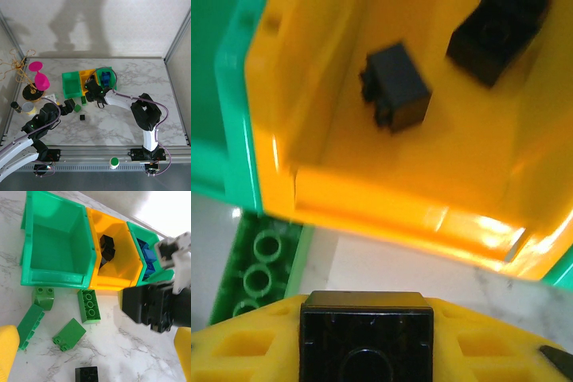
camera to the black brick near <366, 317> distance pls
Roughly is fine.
7 cm.
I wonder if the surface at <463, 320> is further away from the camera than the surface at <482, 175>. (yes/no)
No.
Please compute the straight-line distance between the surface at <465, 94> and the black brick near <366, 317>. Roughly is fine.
14 cm.
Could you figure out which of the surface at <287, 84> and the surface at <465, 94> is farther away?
The surface at <465, 94>.
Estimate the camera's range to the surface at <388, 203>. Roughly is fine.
12 cm.
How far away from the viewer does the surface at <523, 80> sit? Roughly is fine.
18 cm.
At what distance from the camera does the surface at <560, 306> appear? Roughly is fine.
16 cm.
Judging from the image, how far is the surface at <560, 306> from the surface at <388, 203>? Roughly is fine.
10 cm.
